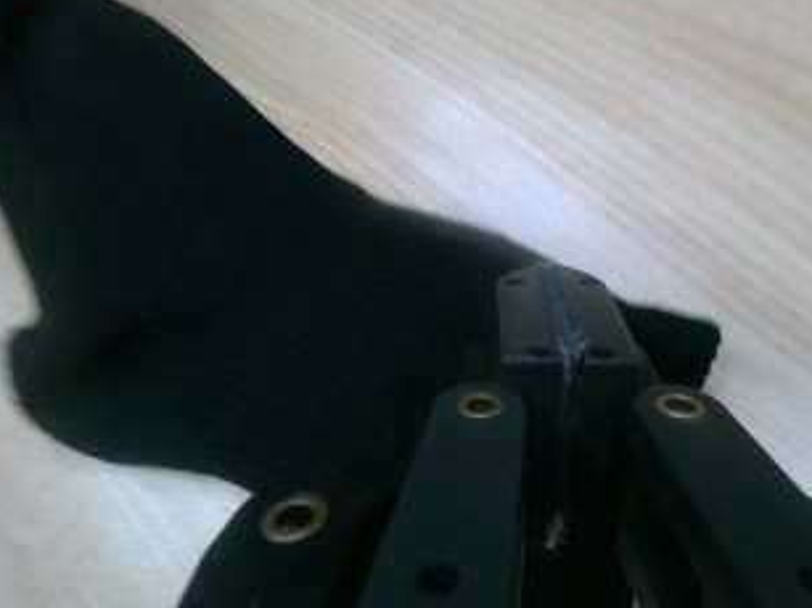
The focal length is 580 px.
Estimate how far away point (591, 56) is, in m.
0.174
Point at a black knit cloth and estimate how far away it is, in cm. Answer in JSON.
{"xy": [268, 307], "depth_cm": 12.7}
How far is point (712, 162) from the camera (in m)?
0.154
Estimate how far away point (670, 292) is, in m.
0.138
